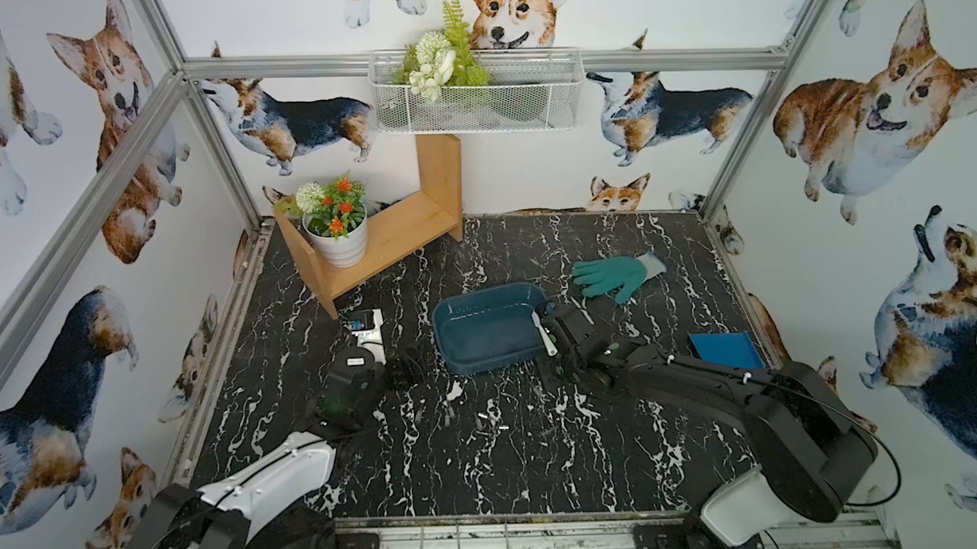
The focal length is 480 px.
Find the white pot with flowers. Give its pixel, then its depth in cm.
(334, 214), 94.3 cm
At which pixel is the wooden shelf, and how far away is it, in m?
(403, 225), 1.162 m
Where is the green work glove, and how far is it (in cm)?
(626, 276), 110.1 cm
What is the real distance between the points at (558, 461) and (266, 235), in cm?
89.2
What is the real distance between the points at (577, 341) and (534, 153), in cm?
57.7
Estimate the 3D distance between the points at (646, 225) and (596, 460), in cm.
62.7
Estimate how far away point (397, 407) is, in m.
0.919
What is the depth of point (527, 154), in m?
1.146
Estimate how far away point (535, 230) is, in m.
1.220
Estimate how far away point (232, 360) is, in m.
0.991
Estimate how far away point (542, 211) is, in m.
1.283
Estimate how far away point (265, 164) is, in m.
1.141
